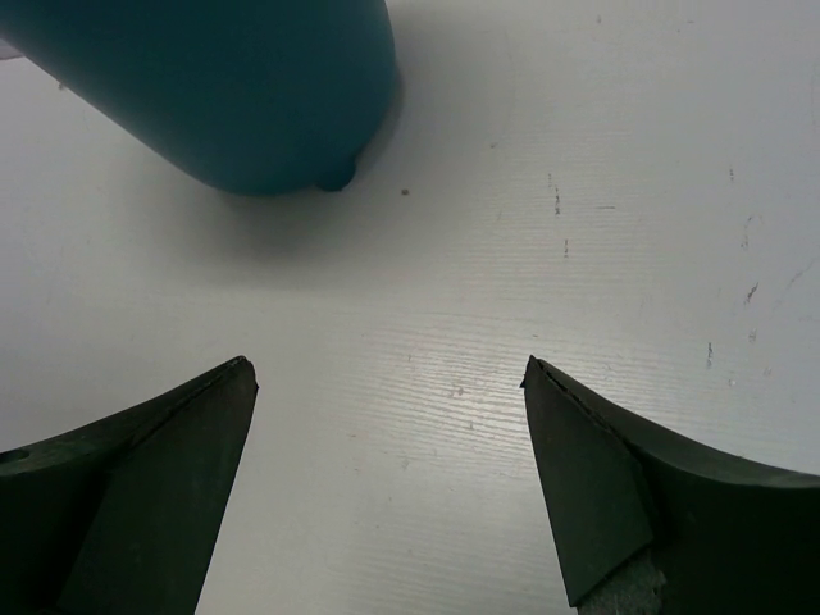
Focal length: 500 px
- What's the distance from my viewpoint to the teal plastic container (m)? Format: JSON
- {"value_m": 0.289}
